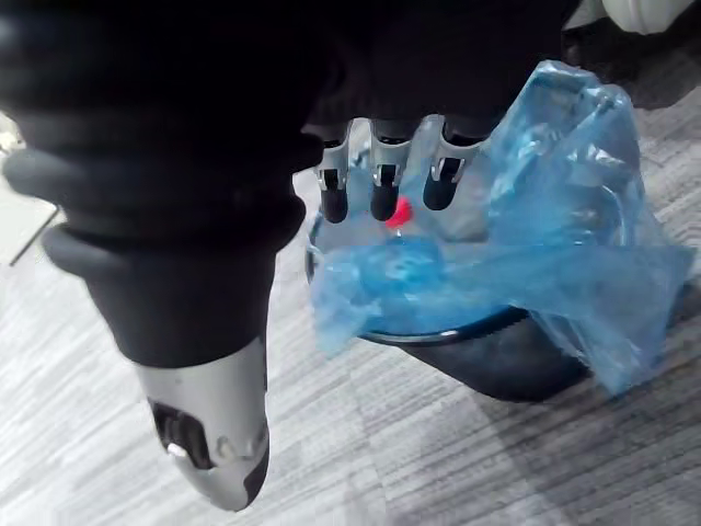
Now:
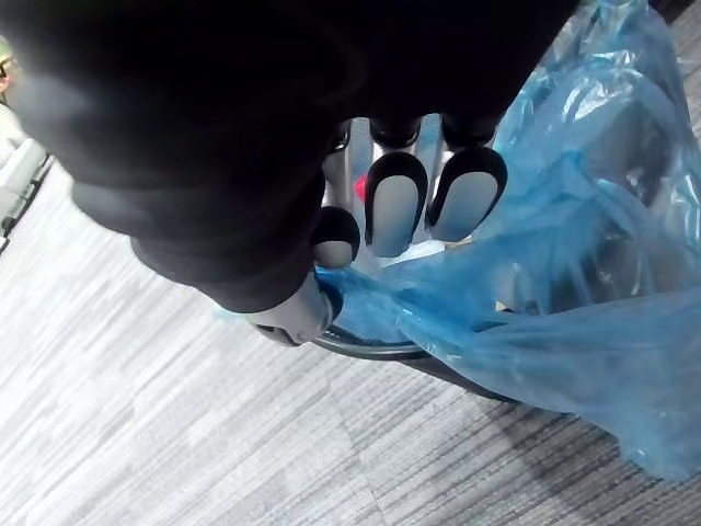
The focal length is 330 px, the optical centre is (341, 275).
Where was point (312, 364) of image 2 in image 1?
[335, 353]
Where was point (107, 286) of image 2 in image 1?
hidden
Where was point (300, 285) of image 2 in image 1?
moved
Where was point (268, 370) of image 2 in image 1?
[294, 354]
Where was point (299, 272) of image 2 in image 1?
moved
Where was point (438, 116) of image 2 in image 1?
on the gripper
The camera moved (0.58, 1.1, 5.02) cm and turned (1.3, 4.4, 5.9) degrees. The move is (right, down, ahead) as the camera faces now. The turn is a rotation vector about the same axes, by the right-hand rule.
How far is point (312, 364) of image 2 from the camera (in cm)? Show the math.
Match in image 1: (335, 353)
Lens distortion: small
Corrected for the turn = (335, 353) rotated by (-1.3, -4.4, -5.9) degrees = (318, 363)
Shift in x = 318 - 312 = 6 px, too small to triangulate
Depth by eye ≈ 56.1 cm
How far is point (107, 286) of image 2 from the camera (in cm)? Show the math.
Match in image 1: hidden, so can't triangulate
Depth by eye ≈ 107.2 cm
